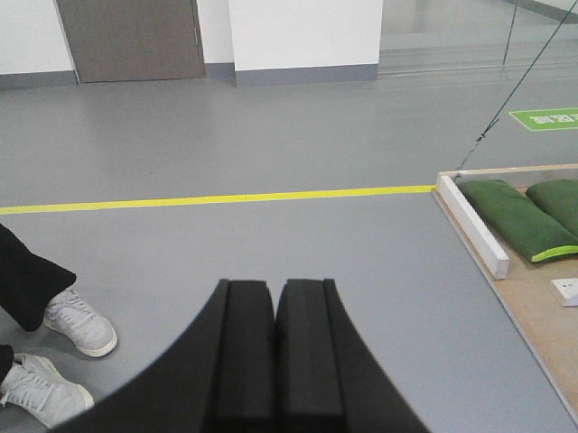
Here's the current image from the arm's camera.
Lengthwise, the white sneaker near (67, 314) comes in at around 20.6 centimetres.
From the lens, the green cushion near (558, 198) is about 151.4 centimetres away.
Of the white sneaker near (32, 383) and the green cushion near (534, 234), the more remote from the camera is the green cushion.
